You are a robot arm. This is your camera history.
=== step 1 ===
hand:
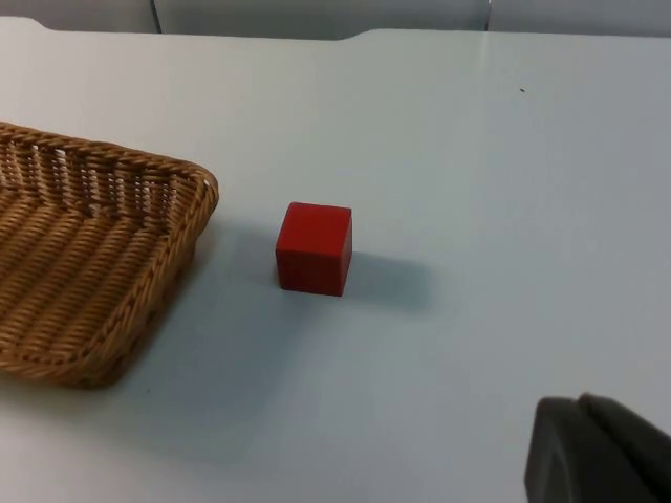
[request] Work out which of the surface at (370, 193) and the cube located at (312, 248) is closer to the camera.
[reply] the cube located at (312, 248)
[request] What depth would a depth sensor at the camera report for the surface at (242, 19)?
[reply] 78.8 cm
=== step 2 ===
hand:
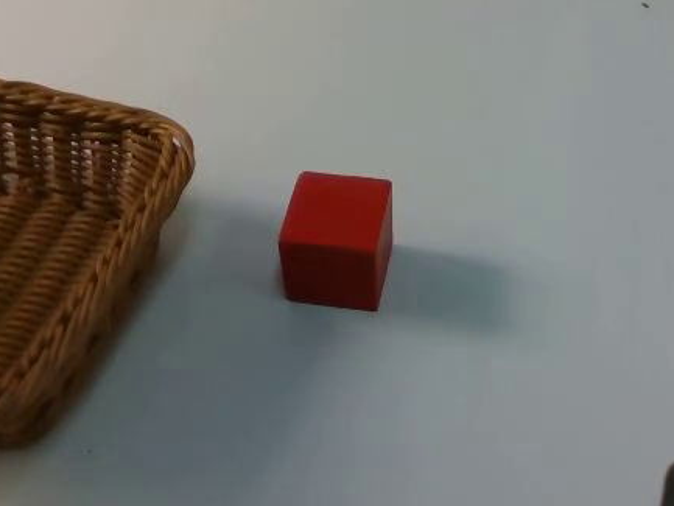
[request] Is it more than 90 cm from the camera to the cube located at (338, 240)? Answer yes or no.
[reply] no
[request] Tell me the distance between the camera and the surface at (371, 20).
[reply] 66.4 cm
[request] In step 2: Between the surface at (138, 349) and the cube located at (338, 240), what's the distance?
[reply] 11.8 cm
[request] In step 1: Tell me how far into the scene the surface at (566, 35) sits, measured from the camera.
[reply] 73.5 cm
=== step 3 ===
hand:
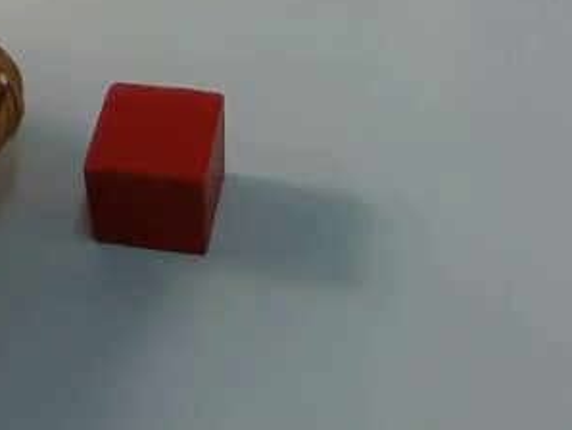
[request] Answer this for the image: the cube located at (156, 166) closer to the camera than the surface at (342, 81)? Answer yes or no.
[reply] yes
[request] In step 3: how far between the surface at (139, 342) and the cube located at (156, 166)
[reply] 7.1 cm
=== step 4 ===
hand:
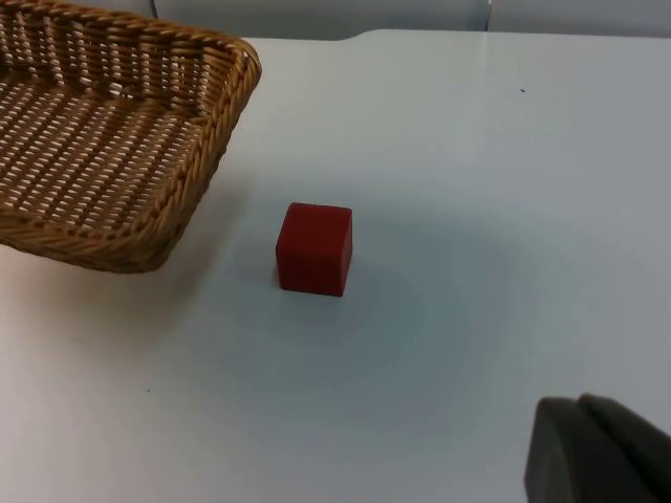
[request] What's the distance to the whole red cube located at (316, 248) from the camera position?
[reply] 46.0 cm
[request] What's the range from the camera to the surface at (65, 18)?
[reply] 50.8 cm
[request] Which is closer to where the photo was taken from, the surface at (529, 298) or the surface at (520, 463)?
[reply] the surface at (520, 463)
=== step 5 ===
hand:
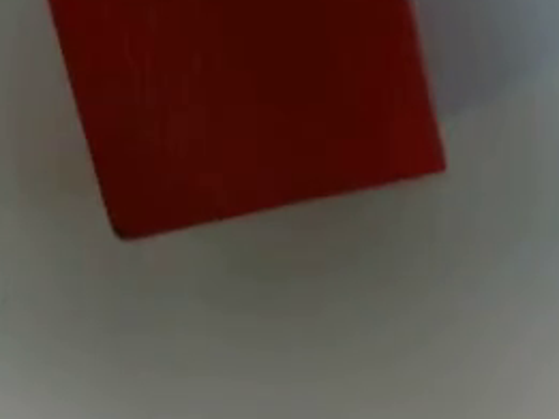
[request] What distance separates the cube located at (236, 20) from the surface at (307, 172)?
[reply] 2.3 cm
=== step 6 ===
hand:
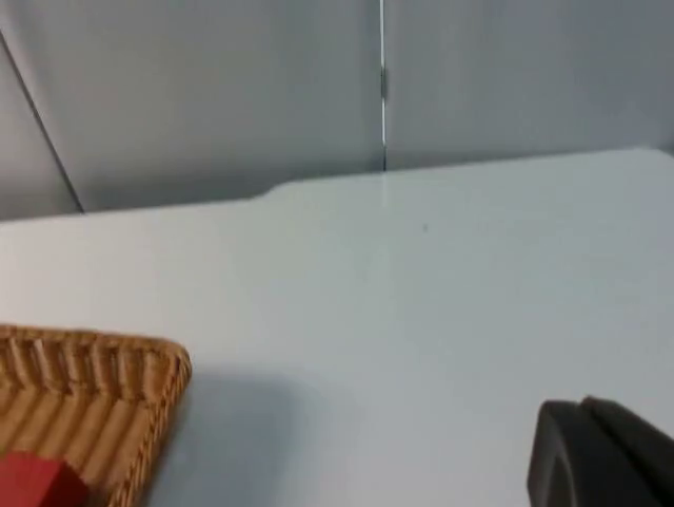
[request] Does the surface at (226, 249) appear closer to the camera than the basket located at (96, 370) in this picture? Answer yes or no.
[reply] no
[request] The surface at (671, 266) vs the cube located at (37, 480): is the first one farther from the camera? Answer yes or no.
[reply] yes
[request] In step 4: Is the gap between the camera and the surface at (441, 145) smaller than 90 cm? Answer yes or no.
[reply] yes
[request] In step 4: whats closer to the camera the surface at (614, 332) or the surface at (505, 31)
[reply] the surface at (614, 332)
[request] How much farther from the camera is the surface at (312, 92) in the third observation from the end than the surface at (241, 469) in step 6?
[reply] 13.6 cm
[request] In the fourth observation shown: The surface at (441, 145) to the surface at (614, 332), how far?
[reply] 24.1 cm
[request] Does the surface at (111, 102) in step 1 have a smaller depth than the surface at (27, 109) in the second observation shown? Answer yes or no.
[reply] no
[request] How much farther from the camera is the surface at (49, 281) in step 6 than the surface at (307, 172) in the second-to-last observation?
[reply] 52.6 cm
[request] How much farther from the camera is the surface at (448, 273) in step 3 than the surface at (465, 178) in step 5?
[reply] 26.2 cm
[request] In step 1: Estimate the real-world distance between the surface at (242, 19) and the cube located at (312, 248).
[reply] 44.9 cm
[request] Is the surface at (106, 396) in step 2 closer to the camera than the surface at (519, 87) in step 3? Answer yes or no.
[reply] yes
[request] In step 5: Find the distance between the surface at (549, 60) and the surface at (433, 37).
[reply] 2.0 cm
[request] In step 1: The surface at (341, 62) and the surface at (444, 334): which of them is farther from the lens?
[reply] the surface at (341, 62)
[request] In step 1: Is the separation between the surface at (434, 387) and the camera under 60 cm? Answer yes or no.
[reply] yes
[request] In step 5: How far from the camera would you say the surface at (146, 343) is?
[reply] 24.4 cm
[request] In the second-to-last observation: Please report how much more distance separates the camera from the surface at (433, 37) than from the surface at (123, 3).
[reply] 4.7 cm
